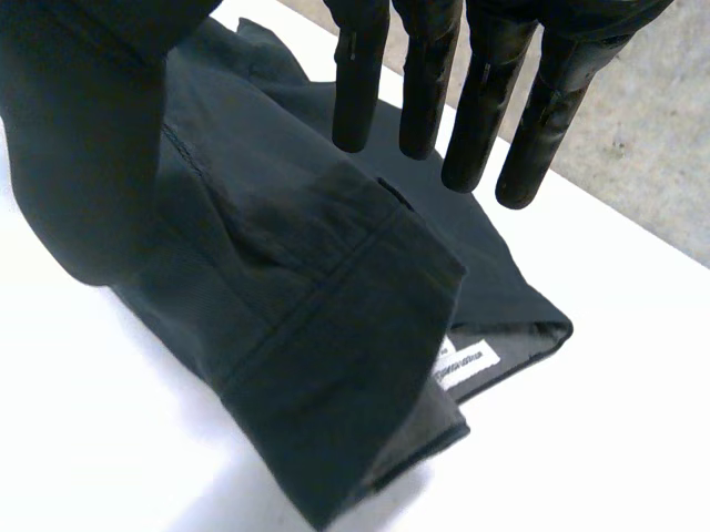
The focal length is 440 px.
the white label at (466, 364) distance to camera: 26.0 cm.
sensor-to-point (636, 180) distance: 60.5 cm.
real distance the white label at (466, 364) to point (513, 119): 54.0 cm.
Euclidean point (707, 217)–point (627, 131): 15.3 cm.
